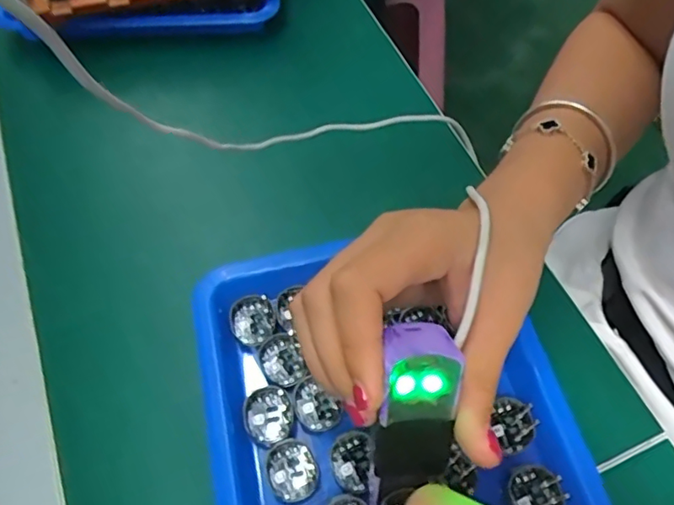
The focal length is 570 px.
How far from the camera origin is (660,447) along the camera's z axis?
0.29m

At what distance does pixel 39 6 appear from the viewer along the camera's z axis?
15.88 inches

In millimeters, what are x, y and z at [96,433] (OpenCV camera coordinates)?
(-131, 99, 314)

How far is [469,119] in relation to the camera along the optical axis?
1.45 m

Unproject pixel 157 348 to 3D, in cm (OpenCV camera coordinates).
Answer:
(-11.2, 6.0, 35.7)

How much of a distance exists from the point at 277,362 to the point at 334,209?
161mm

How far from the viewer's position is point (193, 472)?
31.3 centimetres

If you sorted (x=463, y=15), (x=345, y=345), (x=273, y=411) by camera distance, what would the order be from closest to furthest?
(x=345, y=345) < (x=273, y=411) < (x=463, y=15)

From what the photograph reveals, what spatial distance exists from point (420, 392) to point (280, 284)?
0.15 meters

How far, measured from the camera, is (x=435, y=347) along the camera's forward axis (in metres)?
0.19

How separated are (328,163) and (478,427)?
0.27m

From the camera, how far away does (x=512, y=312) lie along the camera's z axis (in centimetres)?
21.5

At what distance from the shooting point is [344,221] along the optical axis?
1.447 ft

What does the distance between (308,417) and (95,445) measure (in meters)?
0.12

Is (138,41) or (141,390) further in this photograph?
(138,41)

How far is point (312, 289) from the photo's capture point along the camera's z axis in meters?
0.20

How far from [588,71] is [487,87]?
1211 millimetres

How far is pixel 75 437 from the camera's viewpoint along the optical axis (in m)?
0.31

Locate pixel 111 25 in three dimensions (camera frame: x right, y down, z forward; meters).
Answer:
(-0.165, -0.167, 0.424)

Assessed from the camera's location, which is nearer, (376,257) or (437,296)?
(376,257)

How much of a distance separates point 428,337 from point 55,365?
24.0 cm

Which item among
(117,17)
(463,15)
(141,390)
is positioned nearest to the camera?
(141,390)
